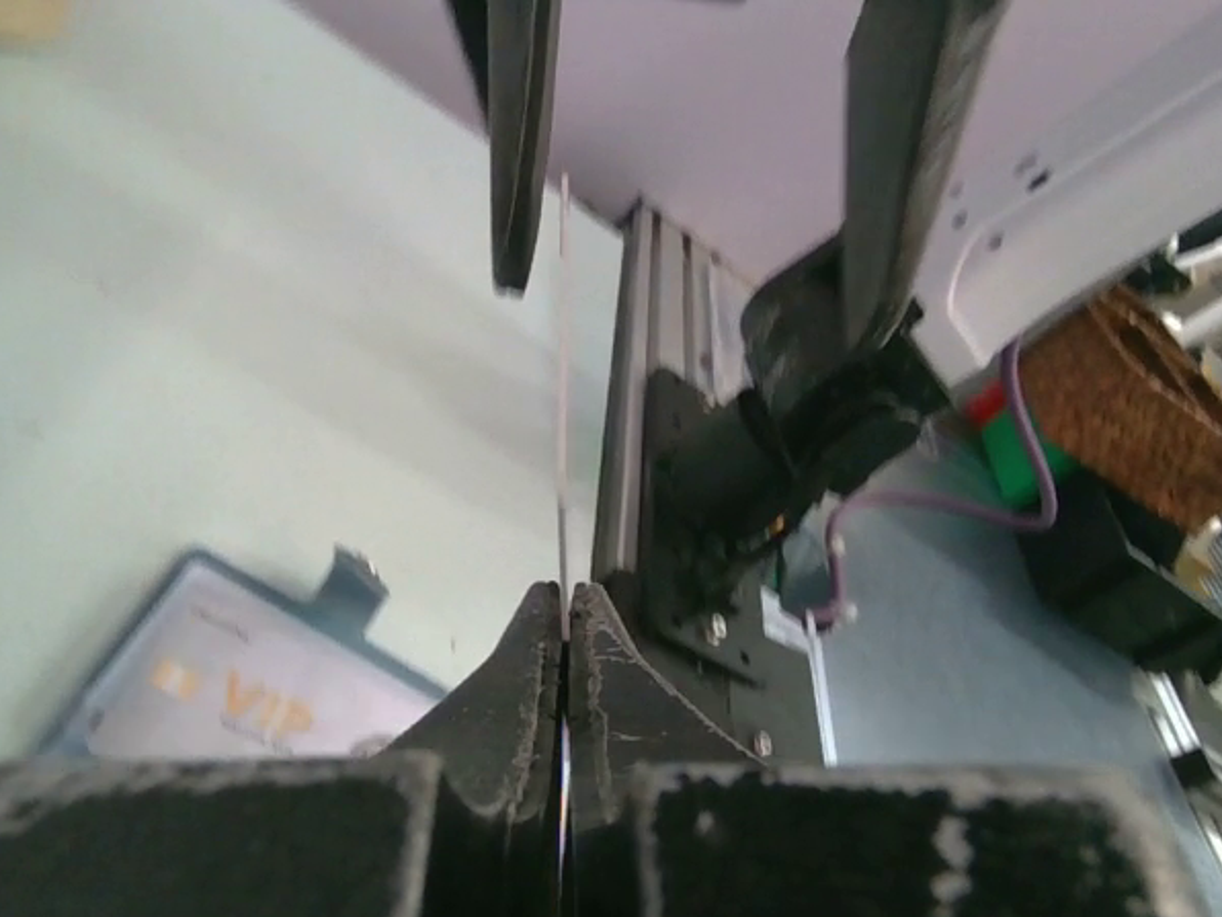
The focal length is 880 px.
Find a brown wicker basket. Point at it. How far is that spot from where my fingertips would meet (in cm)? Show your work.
Where the fingertips would meet: pixel (567, 600), depth ≈ 14.9 cm
Brown wicker basket: pixel (1130, 411), depth ≈ 63.1 cm
Ahead = object depth - fingertip depth = 63.1 - 14.9 = 48.2 cm
Right of the fingertips ≈ 40.1 cm
Down from the fingertips ≈ -7.8 cm
Straight-line distance = √(ahead² + right² + down²) = √(48.2² + 40.1² + (-7.8)²) = 63.2 cm
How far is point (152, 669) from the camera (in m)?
0.235
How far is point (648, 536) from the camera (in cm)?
41.4
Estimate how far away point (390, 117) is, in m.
0.522
